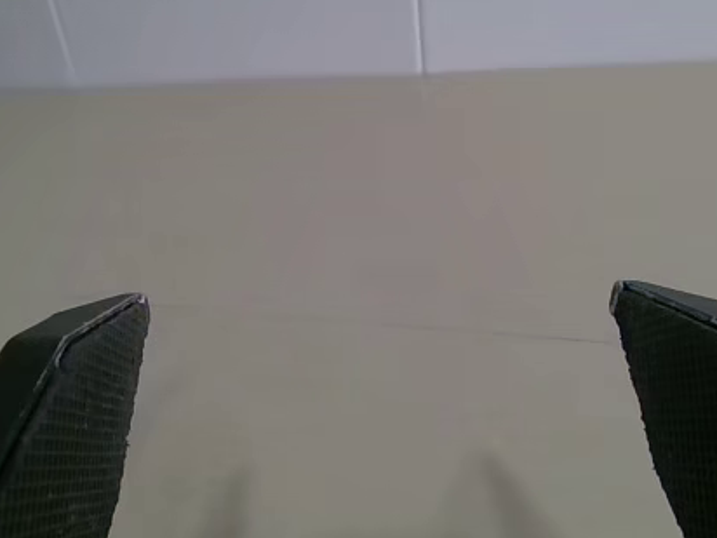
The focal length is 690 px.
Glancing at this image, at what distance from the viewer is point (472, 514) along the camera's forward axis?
196mm

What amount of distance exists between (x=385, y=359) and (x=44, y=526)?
198 millimetres

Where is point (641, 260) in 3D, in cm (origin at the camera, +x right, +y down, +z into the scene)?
(11.9, -0.4, 29.3)

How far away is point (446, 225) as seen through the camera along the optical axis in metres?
0.345

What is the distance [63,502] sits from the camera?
69mm

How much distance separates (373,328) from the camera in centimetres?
27.7

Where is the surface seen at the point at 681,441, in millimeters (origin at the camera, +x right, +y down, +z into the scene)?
(40, 21, 86)

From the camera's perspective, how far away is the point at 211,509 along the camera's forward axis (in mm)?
208

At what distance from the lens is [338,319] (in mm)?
285

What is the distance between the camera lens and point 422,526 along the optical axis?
0.640 ft

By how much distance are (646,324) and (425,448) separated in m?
0.134

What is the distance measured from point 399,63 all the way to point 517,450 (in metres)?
0.473

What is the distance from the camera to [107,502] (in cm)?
8.3

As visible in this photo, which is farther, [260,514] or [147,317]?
[260,514]

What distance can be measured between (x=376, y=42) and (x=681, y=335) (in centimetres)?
56.9

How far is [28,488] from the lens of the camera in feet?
0.203

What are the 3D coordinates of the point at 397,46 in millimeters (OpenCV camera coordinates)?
(35, -199, 611)

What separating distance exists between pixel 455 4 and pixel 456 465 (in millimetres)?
467

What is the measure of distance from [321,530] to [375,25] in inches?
19.80
